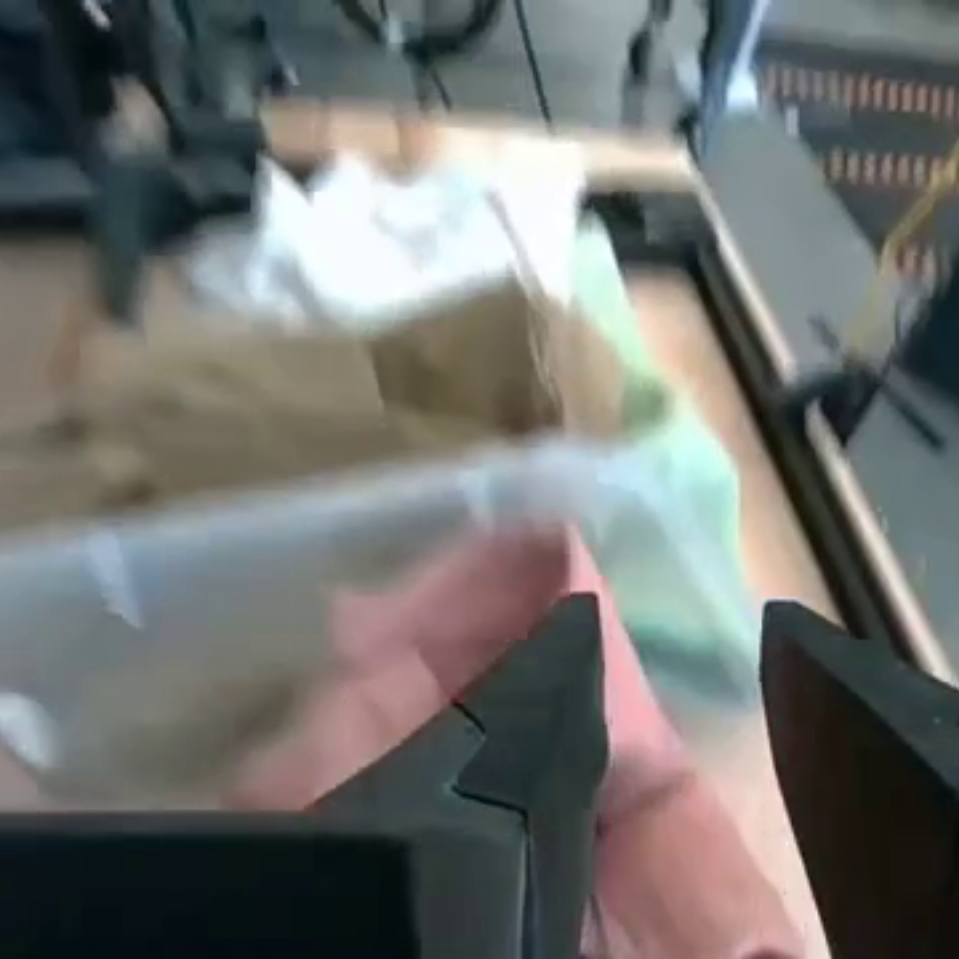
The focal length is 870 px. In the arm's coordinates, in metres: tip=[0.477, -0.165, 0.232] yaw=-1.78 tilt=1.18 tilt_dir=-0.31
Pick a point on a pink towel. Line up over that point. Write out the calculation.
Pink towel: pixel (494, 600)
Going straight down, the gripper lands: below the picture
Offset right in the picture ≈ -0.018 m
Offset up in the picture ≈ 0.065 m
Picture right, in the arm's axes = (cos(yaw), sin(yaw)) = (cos(-1.78), sin(-1.78)) = (-0.208, -0.978)
Picture up, in the arm's axes = (-sin(yaw), cos(yaw)) = (0.978, -0.208)
Move = offset right × picture right + offset up × picture up = -0.018 × (-0.208, -0.978) + 0.065 × (0.978, -0.208) = (0.067, 0.004) m
New position = tip + move = (0.477, -0.165) + (0.067, 0.004) = (0.544, -0.161) m
Distance to move = √(0.067² + 0.004²) = 0.067 m
Already lined up (within 0.02 m)? 0.067 ≥ 0.02, so no
